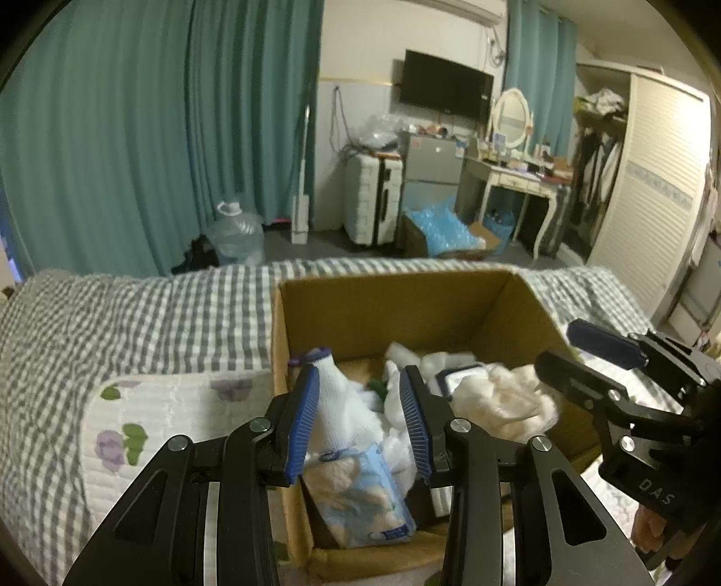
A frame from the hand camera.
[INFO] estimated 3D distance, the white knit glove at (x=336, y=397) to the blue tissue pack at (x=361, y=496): 2.6 inches
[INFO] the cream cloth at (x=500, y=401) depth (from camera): 5.8 inches
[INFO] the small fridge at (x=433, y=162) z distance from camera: 60.3 inches
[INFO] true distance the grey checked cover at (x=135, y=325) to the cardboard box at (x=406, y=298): 13.7 inches
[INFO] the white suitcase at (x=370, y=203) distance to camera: 63.3 inches
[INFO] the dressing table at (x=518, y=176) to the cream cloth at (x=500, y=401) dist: 79.9 inches
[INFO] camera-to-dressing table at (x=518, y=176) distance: 62.6 inches
